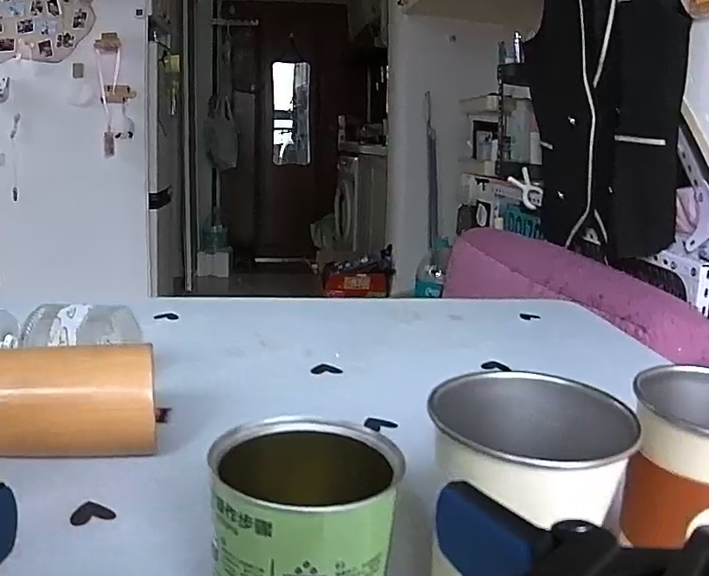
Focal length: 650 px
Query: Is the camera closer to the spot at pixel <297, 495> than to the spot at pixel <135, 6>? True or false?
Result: true
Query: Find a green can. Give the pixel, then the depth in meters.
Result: <302, 546>, 0.208 m
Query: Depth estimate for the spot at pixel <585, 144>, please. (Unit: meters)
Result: 1.050
